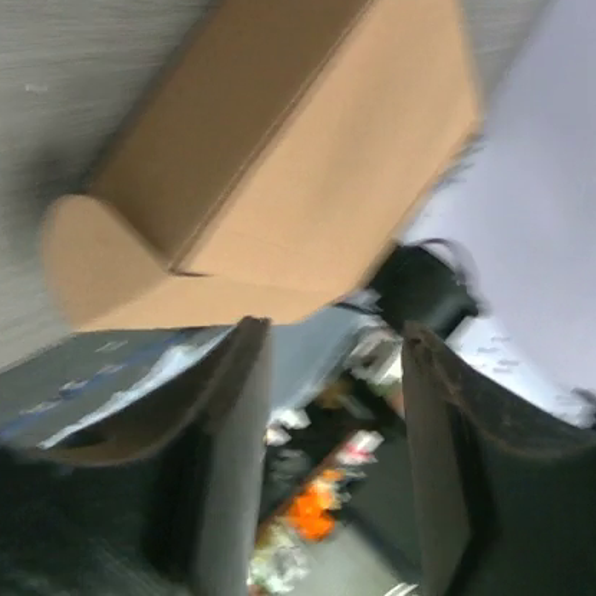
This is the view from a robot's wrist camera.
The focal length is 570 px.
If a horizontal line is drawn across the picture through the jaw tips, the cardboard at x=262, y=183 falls above it.
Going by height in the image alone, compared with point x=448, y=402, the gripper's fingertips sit higher.
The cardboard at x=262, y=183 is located 12cm from the end effector's fingertips.
